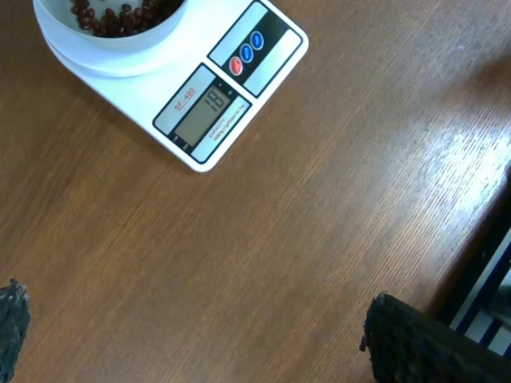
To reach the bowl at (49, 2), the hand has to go left.
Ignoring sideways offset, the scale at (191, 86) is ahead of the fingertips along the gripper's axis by 23.5cm.
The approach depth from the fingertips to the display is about 23.1cm.
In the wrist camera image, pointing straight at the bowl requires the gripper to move up.
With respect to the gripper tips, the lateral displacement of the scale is 0.9cm to the left.
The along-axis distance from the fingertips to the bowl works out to 21.3cm.
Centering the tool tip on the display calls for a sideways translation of 0.9cm to the right.
